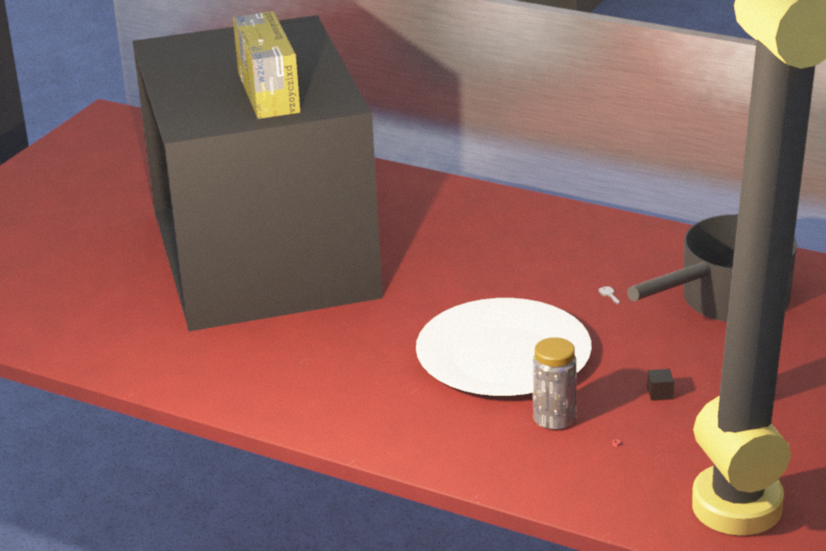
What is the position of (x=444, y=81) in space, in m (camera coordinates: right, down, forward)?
(0.056, -0.346, 3.225)

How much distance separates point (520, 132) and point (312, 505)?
31.75 inches

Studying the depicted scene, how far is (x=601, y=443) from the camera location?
2.502 meters

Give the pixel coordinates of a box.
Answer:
(266,65)

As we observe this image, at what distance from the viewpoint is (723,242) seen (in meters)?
2.860

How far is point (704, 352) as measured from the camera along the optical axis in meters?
2.683

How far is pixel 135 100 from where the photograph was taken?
11.818 ft

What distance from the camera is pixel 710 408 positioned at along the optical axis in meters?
2.320

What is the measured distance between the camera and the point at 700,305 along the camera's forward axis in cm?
276.5

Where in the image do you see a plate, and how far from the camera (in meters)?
(495, 343), 2.717 meters

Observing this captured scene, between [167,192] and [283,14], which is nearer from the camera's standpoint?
[167,192]

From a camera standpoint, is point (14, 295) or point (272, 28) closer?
point (272, 28)

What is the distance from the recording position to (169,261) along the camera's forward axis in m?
2.942

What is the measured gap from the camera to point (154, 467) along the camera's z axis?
3.516 m

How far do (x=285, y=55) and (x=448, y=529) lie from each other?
1072mm

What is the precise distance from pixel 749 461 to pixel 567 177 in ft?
3.371

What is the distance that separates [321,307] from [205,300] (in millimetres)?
185

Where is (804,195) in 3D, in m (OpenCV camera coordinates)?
(0.648, -0.132, 2.993)

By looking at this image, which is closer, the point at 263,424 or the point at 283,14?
the point at 263,424
